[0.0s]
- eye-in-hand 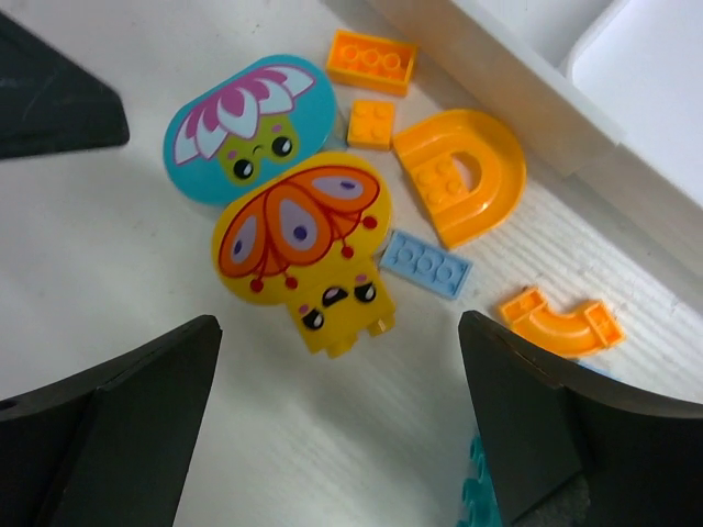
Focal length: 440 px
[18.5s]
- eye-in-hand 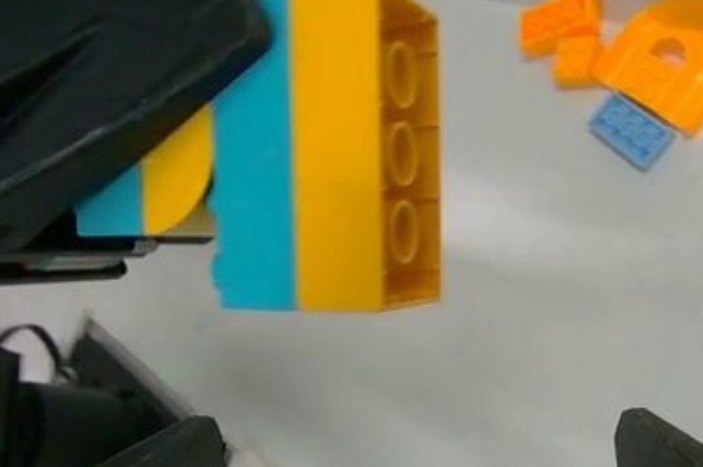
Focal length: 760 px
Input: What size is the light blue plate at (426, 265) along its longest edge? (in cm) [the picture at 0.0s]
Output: I'd guess 3.2 cm.
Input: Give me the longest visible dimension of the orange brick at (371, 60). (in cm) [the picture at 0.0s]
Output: It's about 3.2 cm long.
